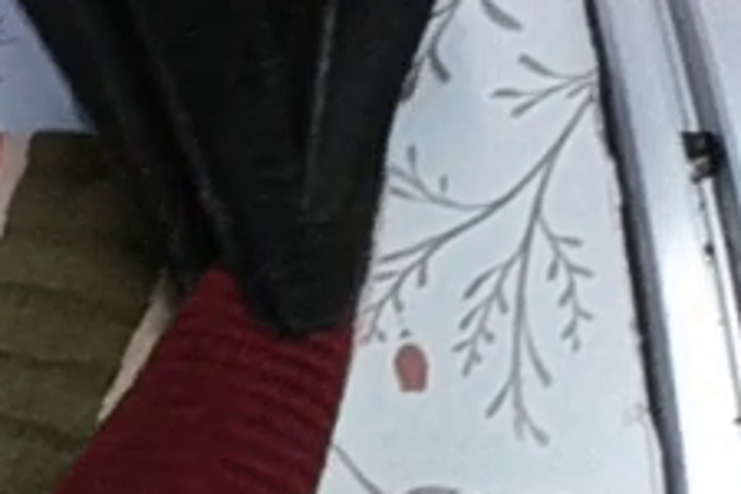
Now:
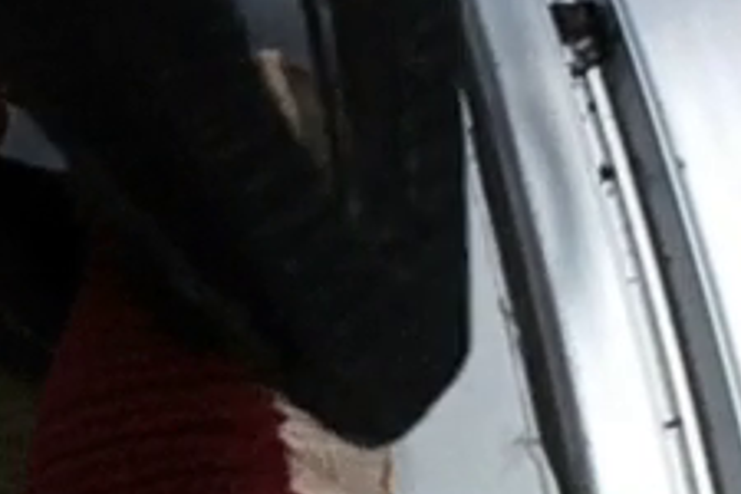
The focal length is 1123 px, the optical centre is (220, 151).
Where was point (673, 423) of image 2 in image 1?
[739, 420]
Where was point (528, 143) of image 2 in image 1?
[657, 222]
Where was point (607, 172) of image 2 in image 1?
[709, 249]
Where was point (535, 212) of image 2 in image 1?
[658, 266]
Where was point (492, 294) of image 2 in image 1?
[624, 314]
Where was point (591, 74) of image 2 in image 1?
[704, 182]
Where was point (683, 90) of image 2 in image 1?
out of view
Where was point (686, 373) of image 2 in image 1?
out of view
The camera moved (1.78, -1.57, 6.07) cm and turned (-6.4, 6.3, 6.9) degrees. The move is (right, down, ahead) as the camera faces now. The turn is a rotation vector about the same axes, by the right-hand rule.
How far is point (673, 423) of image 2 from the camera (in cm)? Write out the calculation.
In image 1: (739, 420)
Lens distortion: too large to triangulate
Depth ≈ 11.0 cm
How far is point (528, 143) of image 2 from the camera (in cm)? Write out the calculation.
In image 1: (657, 222)
Lens distortion: too large to triangulate
Depth ≈ 12.6 cm
